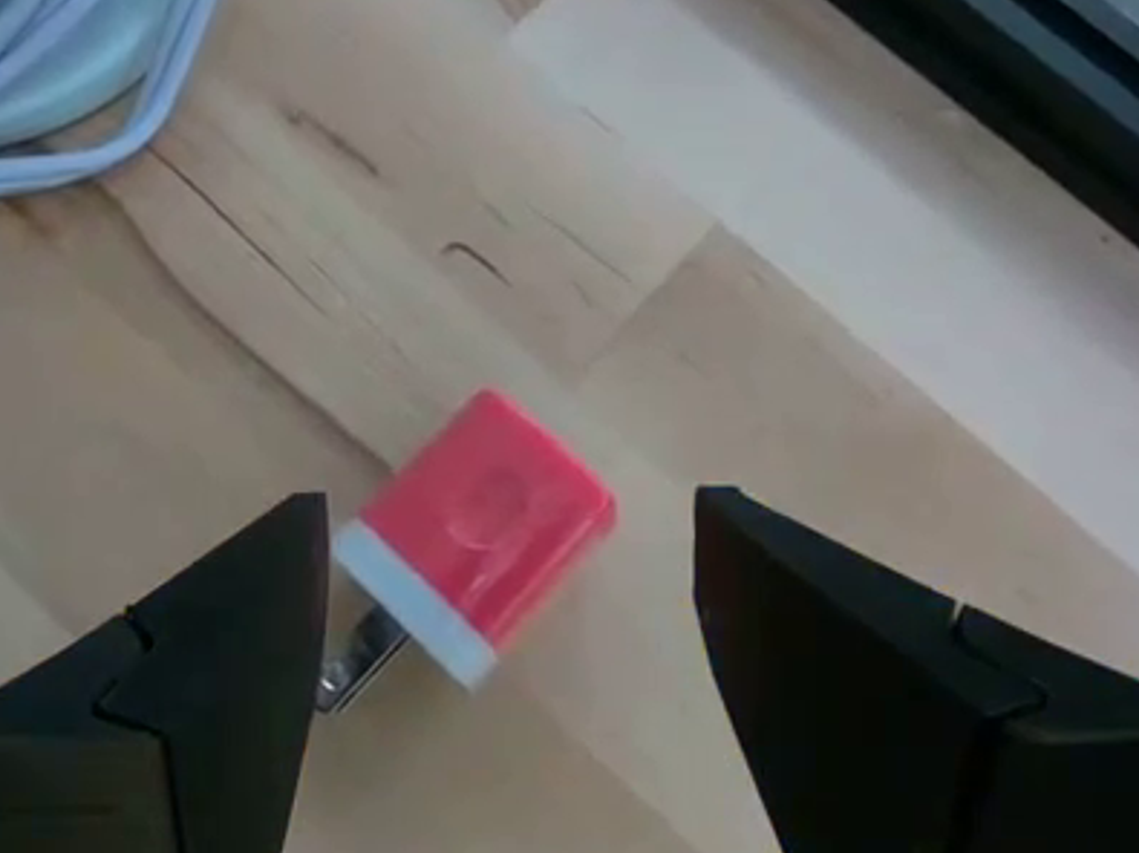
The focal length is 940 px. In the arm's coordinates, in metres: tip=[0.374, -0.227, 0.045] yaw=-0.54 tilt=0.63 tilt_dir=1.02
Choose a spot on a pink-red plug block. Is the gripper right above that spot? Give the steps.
Pink-red plug block: at (488, 517)
Where the gripper would land: (516, 555)
Error right in the image ≈ -0.004 m
Error up in the image ≈ 0.005 m
Image right, in the arm's axes = (cos(yaw), sin(yaw)) = (cos(-0.54), sin(-0.54)) = (0.858, -0.514)
Image up, in the arm's axes = (-sin(yaw), cos(yaw)) = (0.514, 0.858)
Move = error right × image right + error up × image up = -0.004 × (0.858, -0.514) + 0.005 × (0.514, 0.858) = (-0.001, 0.006) m
Target = tip + move = (0.374, -0.227) + (-0.001, 0.006) = (0.373, -0.221) m
Length of the move = √((-0.001)² + 0.006²) = 0.006 m
Lined up (within 0.02 m)? 0.006 < 0.02, so yes
